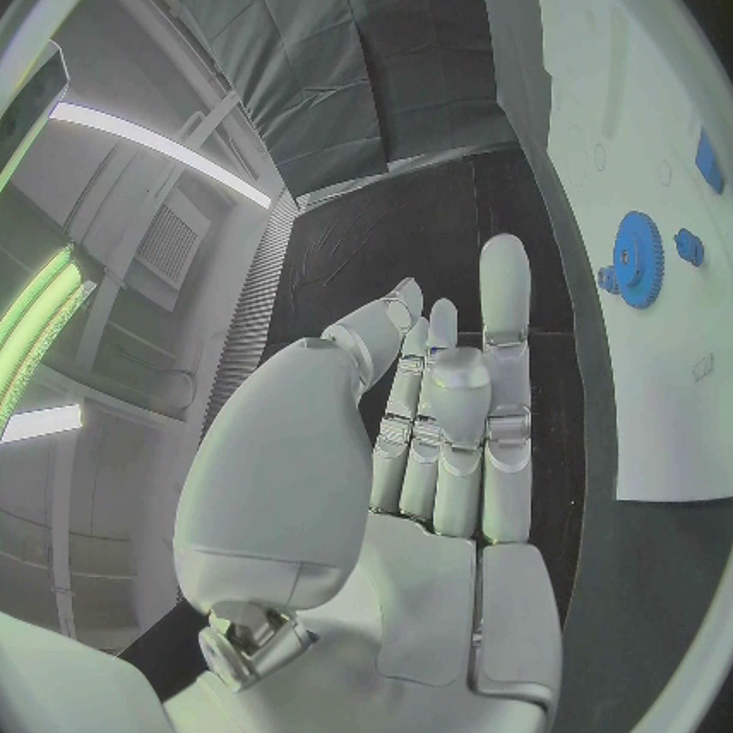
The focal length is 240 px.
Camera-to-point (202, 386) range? It's roughly 1.23 m from the lens.
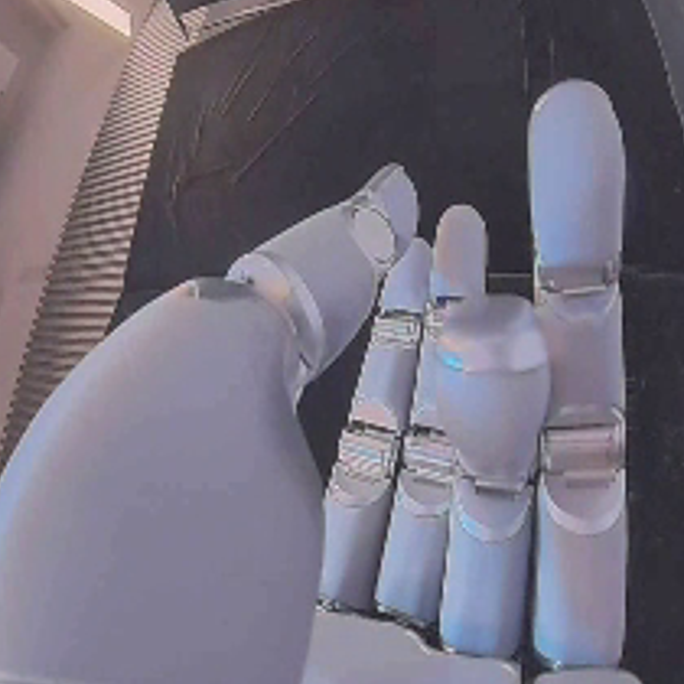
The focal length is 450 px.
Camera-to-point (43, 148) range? It's roughly 1.42 m from the lens.
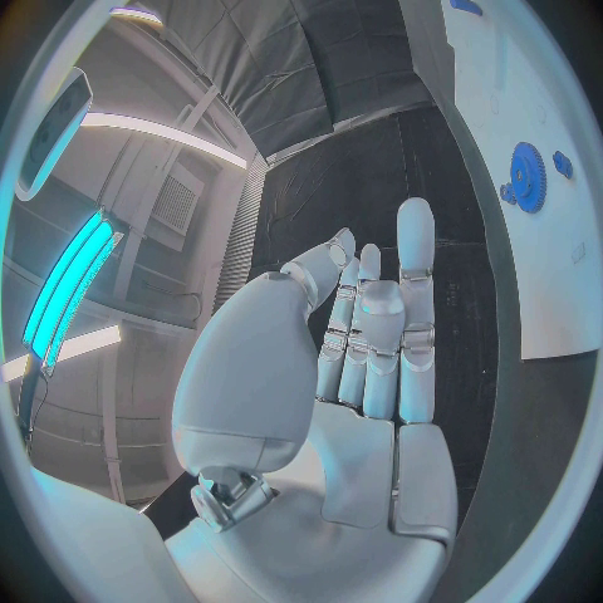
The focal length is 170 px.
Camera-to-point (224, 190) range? It's roughly 1.63 m from the lens.
